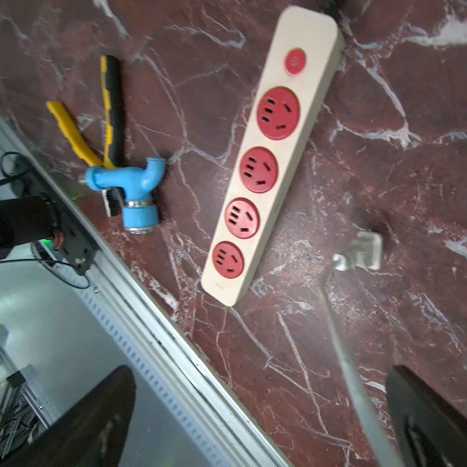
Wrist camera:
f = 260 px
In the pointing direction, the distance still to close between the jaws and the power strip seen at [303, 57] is 16.0 cm.
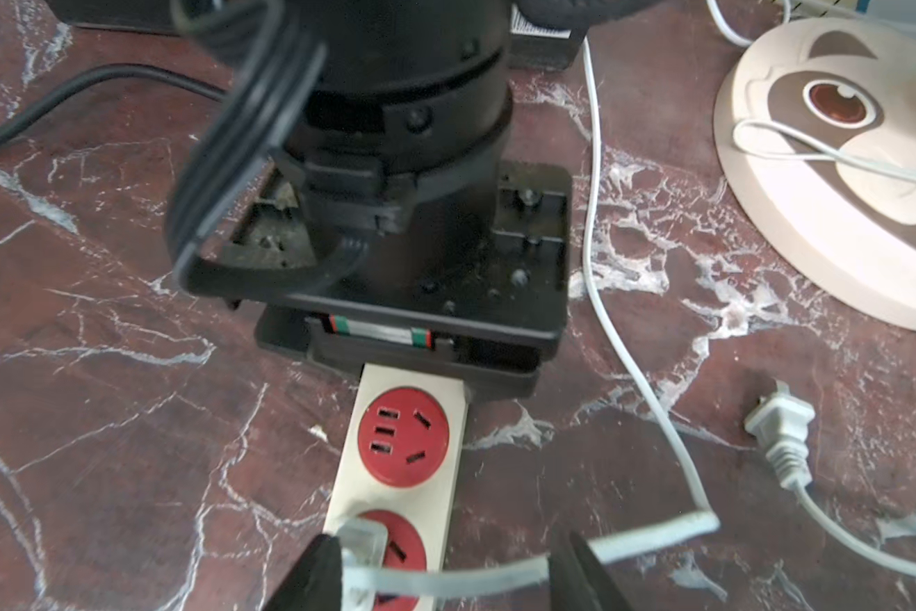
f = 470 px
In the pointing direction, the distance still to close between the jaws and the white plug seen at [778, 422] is 10.6 cm.
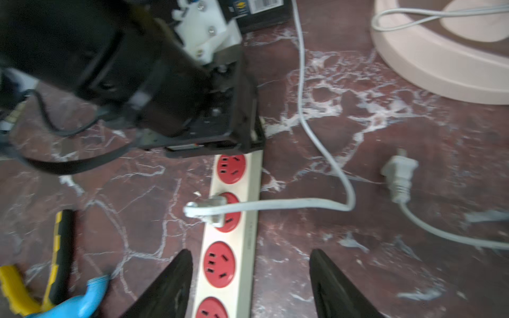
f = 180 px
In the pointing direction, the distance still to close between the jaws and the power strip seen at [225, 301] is 2.7 cm.
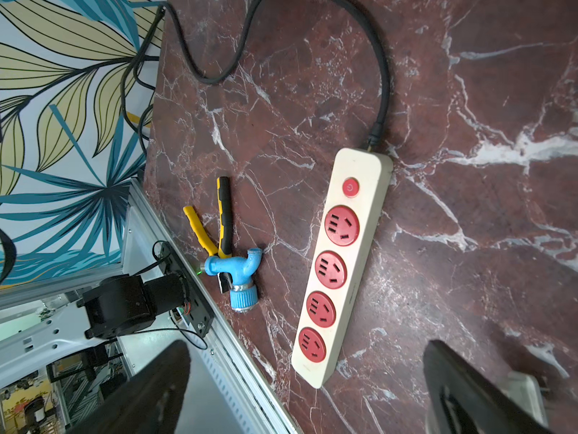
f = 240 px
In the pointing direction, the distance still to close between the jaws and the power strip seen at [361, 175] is 14.4 cm.
